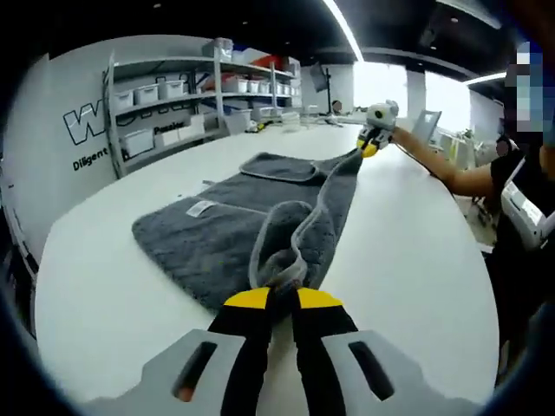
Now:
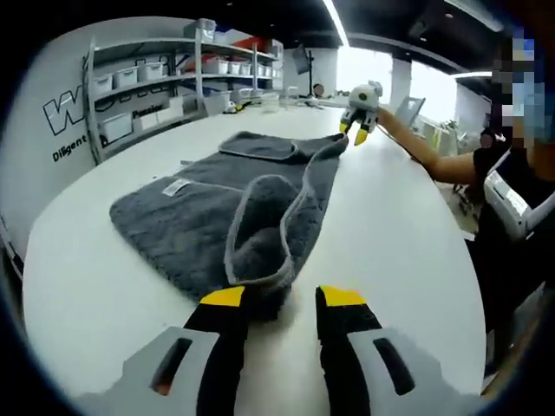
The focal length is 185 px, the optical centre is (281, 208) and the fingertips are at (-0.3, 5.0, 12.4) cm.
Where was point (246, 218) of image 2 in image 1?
[267, 240]
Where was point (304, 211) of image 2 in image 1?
[319, 224]
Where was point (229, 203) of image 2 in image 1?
[253, 226]
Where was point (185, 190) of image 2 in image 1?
[209, 211]
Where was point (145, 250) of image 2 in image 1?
[171, 270]
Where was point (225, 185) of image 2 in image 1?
[249, 208]
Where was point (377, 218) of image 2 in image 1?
[397, 236]
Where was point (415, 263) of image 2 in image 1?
[433, 278]
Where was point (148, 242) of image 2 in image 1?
[175, 262]
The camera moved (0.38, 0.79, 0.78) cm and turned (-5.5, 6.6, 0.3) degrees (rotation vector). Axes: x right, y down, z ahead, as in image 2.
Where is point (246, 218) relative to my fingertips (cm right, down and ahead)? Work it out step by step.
In image 1: (267, 240)
Lens distortion: small
Corrected for the turn = (267, 240) rotated by (5.5, -6.6, -0.3) degrees = (246, 222)
Shift in y = 222 - 218 = 4 px, too small to triangulate
Depth ≈ 17.2 cm
Right of the camera = (x - centre x) * depth / focal length = (246 - 281) * 17.2 / 185 = -3.3 cm
Down from the camera = (y - centre y) * depth / focal length = (218 - 208) * 17.2 / 185 = 0.9 cm
Offset = (right, down, depth) - fingertips = (-3.3, 0.9, 17.2) - (-0.3, 5.0, 12.4) = (-3.0, -4.1, 4.8) cm
Between the fingers? no
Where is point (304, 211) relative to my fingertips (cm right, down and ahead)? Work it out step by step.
In image 1: (319, 224)
Lens distortion: small
Corrected for the turn = (319, 224) rotated by (5.5, -6.6, -0.3) degrees = (297, 206)
Shift in x = 297 - 304 = -7 px, too small to triangulate
Depth ≈ 21.6 cm
Right of the camera = (x - centre x) * depth / focal length = (304 - 281) * 21.6 / 185 = 2.7 cm
Down from the camera = (y - centre y) * depth / focal length = (211 - 208) * 21.6 / 185 = 0.4 cm
Offset = (right, down, depth) - fingertips = (2.7, 0.4, 21.6) - (-0.3, 5.0, 12.4) = (3.0, -4.6, 9.2) cm
Between the fingers? no
